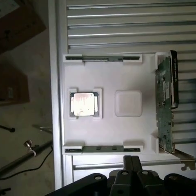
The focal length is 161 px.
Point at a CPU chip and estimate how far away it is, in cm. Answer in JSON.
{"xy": [84, 102], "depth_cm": 29.8}
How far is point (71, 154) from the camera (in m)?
0.30
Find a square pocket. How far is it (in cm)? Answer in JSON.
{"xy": [128, 102], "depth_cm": 16.9}
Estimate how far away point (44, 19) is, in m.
1.20
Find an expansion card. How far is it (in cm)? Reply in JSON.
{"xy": [166, 102], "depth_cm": 25.5}
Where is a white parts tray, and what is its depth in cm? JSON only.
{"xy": [107, 130], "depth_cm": 31.0}
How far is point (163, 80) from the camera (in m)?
0.27
